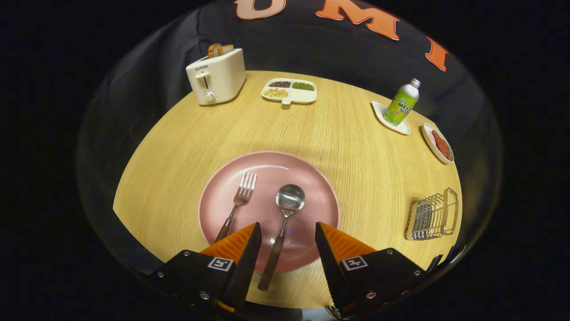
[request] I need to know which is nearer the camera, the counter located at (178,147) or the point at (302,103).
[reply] counter located at (178,147)
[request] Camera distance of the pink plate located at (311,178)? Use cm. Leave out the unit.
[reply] 24.1
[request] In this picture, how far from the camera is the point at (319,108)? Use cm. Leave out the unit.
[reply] 37.9
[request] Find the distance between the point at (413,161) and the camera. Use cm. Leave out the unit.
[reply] 29.5
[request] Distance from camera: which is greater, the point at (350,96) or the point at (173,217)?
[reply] point at (350,96)
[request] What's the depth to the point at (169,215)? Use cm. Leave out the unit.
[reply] 19.7
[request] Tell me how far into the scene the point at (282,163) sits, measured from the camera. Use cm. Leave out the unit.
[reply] 25.2
